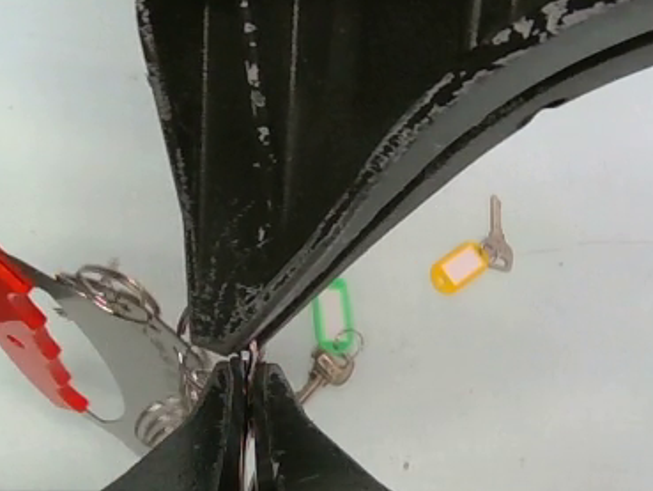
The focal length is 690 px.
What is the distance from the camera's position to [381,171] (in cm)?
11.8

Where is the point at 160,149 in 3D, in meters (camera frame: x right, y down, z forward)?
(-0.091, -0.052, 0.376)

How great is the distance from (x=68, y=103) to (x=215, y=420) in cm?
30.0

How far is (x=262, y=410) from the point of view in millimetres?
108

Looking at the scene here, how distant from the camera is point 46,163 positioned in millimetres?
343

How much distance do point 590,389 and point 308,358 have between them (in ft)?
0.699

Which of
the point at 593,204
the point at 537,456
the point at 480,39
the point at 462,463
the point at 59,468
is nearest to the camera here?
the point at 480,39

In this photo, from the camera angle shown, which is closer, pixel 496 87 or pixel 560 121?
pixel 496 87

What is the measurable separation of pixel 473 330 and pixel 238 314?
12.68 inches

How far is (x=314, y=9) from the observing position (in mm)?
118

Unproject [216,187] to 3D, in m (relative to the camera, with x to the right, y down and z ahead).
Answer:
(-0.022, -0.012, 0.139)

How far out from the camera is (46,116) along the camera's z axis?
35.1 cm

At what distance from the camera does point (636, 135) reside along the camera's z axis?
0.589 m

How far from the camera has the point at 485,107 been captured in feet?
0.363

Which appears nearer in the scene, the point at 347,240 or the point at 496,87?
the point at 496,87

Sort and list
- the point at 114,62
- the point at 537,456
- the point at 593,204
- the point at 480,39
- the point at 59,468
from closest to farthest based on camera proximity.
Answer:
the point at 480,39 < the point at 59,468 < the point at 114,62 < the point at 537,456 < the point at 593,204

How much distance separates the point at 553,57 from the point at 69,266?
282mm

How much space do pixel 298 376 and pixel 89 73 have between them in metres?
0.199

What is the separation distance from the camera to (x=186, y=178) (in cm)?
14.4

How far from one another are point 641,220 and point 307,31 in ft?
1.648

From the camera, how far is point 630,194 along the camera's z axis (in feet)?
1.844

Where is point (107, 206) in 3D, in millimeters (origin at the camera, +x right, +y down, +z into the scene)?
(-114, -20, 351)

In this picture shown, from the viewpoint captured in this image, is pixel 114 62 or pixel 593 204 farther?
pixel 593 204
